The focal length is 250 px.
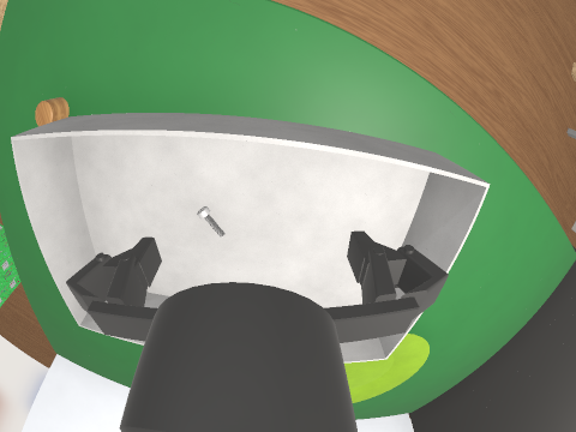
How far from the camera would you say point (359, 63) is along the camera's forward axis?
0.142 metres

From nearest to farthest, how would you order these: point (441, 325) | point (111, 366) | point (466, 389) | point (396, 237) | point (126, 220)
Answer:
point (126, 220) → point (396, 237) → point (441, 325) → point (111, 366) → point (466, 389)

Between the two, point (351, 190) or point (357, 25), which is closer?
point (351, 190)

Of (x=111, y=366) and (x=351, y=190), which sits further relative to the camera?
(x=111, y=366)

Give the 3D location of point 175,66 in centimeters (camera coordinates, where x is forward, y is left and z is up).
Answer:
(13.4, 7.2, 9.9)

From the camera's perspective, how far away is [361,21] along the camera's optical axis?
2.426 feet

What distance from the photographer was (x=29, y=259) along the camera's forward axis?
20.2 centimetres

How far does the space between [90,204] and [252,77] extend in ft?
0.562

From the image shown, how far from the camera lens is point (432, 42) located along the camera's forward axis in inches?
30.38

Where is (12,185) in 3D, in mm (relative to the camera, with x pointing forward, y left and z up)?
(154, 297, 34)

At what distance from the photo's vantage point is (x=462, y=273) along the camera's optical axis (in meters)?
0.246

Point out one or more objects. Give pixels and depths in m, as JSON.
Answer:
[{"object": "bolt", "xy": [210, 220], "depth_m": 0.181}, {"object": "cylinder", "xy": [52, 111], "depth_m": 0.115}, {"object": "bin", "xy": [249, 198], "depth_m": 0.181}]

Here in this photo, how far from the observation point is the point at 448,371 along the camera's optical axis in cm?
40.8

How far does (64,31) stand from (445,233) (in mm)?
328

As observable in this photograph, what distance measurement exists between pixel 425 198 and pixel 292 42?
5.97 inches

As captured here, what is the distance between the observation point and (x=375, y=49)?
13.7cm

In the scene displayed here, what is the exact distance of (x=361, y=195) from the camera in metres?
0.186

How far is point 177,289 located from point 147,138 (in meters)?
0.145
